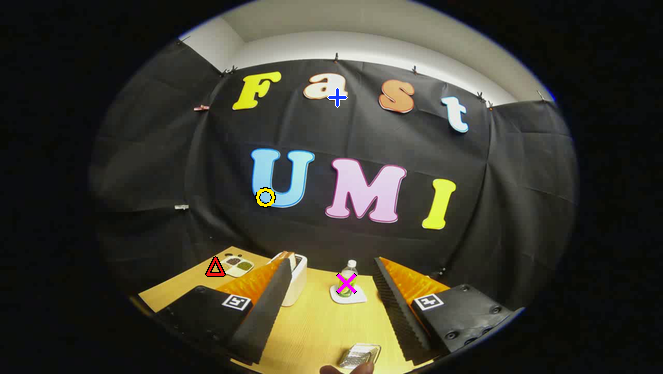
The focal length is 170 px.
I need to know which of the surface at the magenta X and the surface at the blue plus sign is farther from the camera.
The surface at the blue plus sign
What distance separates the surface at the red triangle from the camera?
Around 61.1 cm
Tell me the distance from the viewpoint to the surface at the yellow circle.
Around 84.9 cm
